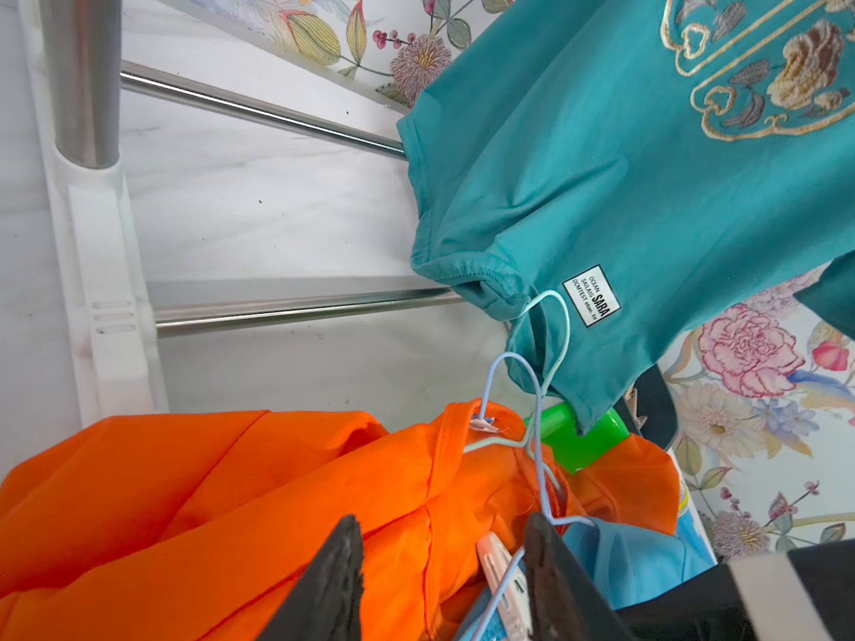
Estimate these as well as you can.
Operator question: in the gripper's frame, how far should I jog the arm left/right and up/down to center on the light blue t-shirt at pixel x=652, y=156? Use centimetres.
right 17.6 cm, then up 6.4 cm
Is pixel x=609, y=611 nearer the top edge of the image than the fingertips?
no
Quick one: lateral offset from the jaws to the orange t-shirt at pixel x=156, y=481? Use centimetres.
left 10.3 cm
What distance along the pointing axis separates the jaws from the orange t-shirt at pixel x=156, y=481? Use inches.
approx. 1.3 in
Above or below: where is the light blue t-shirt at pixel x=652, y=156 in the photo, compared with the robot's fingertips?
above
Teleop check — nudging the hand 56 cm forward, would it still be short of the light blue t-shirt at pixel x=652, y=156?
no
